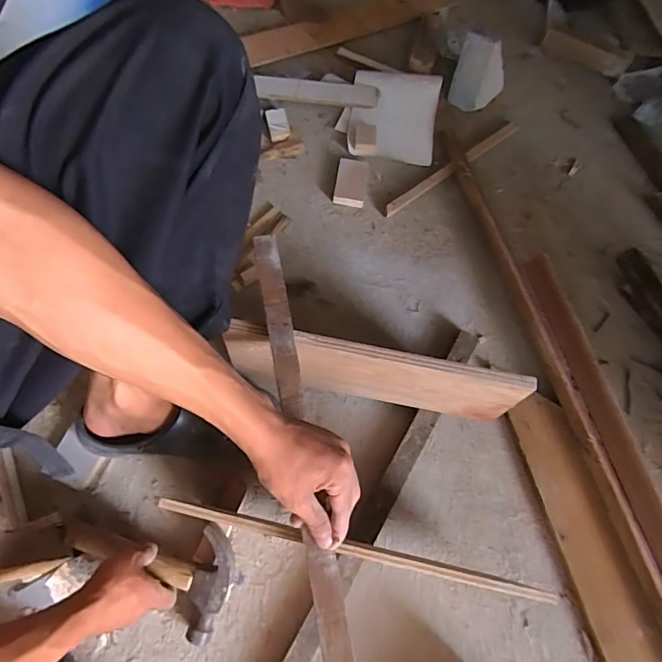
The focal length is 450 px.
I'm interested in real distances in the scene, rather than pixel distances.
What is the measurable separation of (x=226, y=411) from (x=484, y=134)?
84.4 cm

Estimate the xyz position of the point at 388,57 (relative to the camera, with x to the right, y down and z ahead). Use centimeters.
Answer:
(12.7, -61.3, 98.9)

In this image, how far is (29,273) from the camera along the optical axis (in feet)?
0.854

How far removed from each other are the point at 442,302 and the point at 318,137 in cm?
41.9

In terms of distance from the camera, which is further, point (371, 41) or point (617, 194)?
point (371, 41)

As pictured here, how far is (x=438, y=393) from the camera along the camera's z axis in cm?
60.4

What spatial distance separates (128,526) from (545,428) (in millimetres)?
604

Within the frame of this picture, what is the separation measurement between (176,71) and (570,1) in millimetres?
1489

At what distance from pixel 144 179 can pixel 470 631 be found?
641mm

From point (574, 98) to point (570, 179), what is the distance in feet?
0.773

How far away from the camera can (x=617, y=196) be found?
89.7cm

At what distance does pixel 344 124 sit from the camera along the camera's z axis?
35.38 inches

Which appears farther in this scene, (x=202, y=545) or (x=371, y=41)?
(x=371, y=41)

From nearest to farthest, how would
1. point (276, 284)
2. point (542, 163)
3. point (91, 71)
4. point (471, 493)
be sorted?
point (91, 71)
point (276, 284)
point (471, 493)
point (542, 163)

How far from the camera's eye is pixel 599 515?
2.101 feet

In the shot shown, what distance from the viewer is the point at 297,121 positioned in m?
0.887

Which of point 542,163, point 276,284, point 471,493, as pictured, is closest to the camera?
point 276,284

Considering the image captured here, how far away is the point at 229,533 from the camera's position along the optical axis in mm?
597

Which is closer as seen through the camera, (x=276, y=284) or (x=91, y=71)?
(x=91, y=71)

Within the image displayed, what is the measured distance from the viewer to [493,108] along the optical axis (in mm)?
956

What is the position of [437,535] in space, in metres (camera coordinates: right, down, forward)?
(0.145, 0.281, 0.633)

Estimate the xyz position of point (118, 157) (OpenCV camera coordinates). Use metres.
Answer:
(-0.142, -0.116, 0.291)

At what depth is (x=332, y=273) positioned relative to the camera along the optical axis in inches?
30.28
